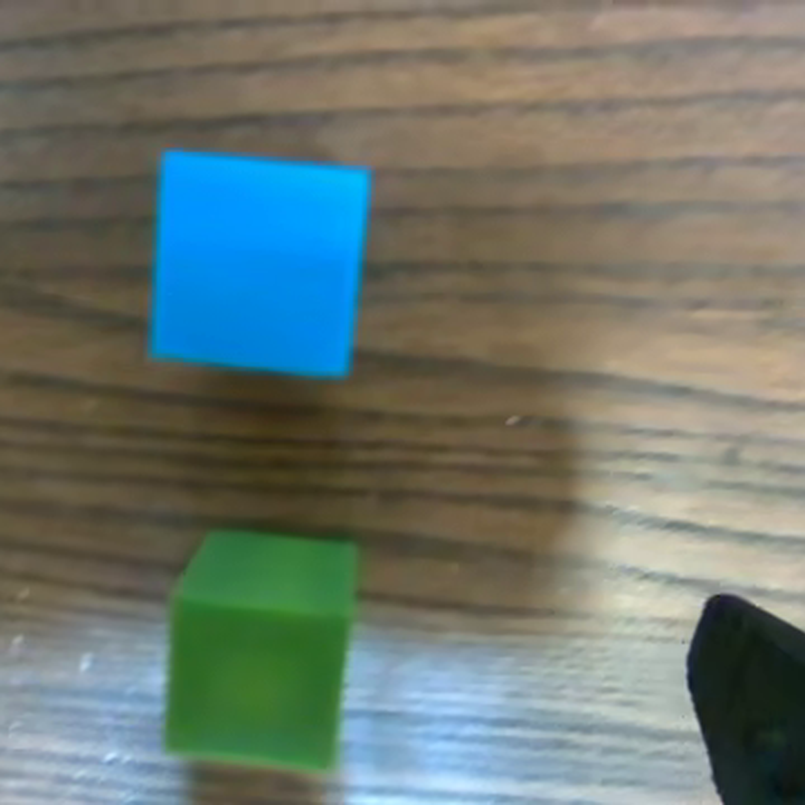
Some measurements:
Lining up the fingers on the blue cube located at (x=260, y=215) means moving them 0.009 m left and 0.052 m up.
The along-axis distance from the fingertips to the blue cube located at (x=260, y=215) works out to 0.020 m.
Only counting the approach direction, the green cube located at (x=264, y=595) is forward of the fingertip plane by 0.007 m.
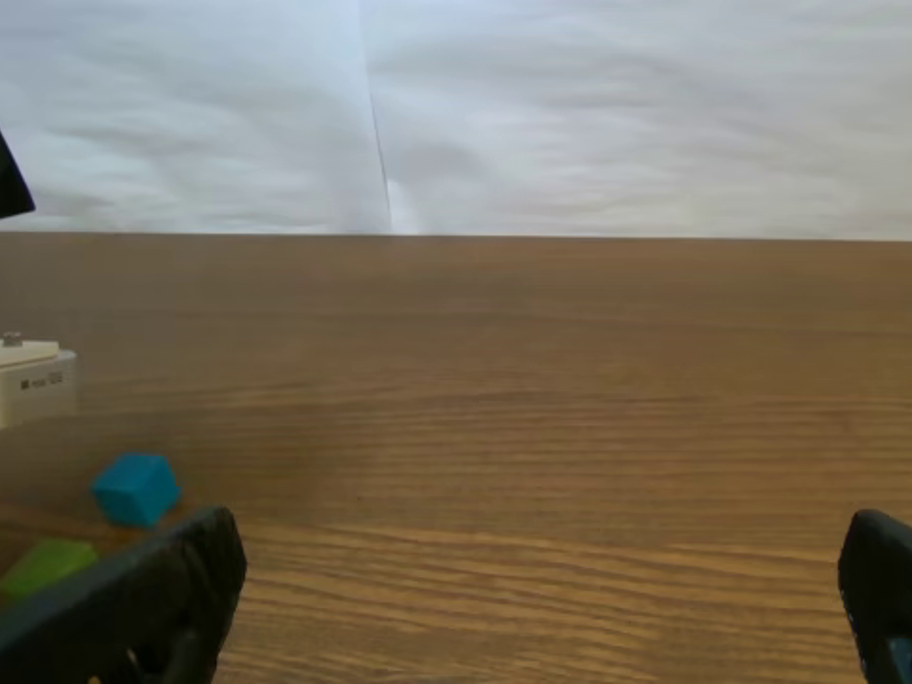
Lining up the fingers on the green cube located at (x=56, y=559) means moving them 0.219 m left and 0.142 m down.
The along-axis distance from the fingertips to the small blue cube located at (x=135, y=493) works out to 0.168 m.
Only counting the approach direction, the green cube located at (x=56, y=559) is forward of the fingertip plane by 0.123 m.
